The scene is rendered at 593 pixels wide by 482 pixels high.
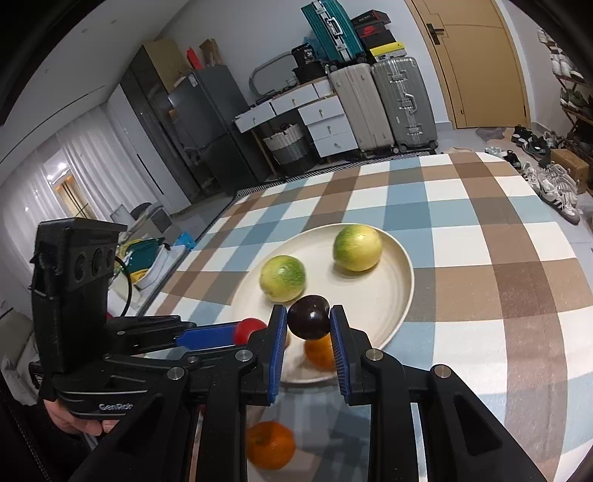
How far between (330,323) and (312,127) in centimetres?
191.4

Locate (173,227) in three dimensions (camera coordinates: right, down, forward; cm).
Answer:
(-120.6, -26.5, 178.0)

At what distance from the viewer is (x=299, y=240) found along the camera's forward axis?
30.3 cm

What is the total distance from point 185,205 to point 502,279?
3.664m

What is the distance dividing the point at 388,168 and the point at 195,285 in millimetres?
436

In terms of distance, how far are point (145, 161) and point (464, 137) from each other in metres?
4.036

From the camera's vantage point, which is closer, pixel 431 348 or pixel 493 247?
pixel 431 348

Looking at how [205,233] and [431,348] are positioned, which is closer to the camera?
[431,348]

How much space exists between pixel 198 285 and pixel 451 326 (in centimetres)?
38.6

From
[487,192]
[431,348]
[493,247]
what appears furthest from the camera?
[487,192]

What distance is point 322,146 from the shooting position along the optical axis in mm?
1782

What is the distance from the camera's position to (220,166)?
2208mm

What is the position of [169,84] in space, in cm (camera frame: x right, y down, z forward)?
(-153.4, -191.2, 161.3)

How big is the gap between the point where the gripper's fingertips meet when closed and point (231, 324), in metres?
0.075

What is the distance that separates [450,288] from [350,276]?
0.351 feet

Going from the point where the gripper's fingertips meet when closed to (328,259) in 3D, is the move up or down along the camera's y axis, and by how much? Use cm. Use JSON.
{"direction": "up", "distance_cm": 3.4}

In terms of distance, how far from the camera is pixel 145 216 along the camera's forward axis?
1242mm

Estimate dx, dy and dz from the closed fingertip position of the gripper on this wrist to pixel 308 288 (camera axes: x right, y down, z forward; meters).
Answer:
(0.000, -0.001, 0.127)

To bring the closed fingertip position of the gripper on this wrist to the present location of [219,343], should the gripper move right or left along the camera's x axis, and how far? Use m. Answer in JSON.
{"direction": "left", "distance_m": 0.069}

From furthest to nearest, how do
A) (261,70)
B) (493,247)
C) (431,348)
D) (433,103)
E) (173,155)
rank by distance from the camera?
(173,155)
(261,70)
(433,103)
(493,247)
(431,348)

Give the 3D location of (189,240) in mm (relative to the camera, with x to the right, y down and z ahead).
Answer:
(-754, -105, 1310)

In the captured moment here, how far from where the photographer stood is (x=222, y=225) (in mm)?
545

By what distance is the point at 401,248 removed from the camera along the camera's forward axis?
0.209 m

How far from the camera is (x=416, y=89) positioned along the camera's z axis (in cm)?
113.5

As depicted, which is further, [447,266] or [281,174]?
[281,174]

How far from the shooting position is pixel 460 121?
151.8cm

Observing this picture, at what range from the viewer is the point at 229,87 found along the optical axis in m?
1.805
